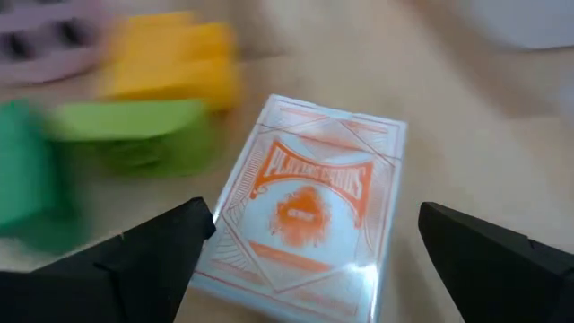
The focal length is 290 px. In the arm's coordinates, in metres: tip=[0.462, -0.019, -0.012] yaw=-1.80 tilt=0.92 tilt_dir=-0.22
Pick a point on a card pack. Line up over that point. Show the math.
Card pack: at (305, 206)
Spot straight below the gripper: (315, 213)
Offset right in the picture ≈ -0.004 m
Offset up in the picture ≈ 0.003 m
Picture right, in the arm's axes = (cos(yaw), sin(yaw)) = (cos(-1.80), sin(-1.80)) = (-0.227, -0.974)
Picture up, in the arm's axes = (-sin(yaw), cos(yaw)) = (0.974, -0.227)
Move = offset right × picture right + offset up × picture up = -0.004 × (-0.227, -0.974) + 0.003 × (0.974, -0.227) = (0.004, 0.003) m
Goal = tip + move = (0.462, -0.019) + (0.004, 0.003) = (0.466, -0.016) m
Distance to move = √(0.004² + 0.003²) = 0.005 m
Lined up already (within 0.02 m)? 0.005 < 0.02, so yes
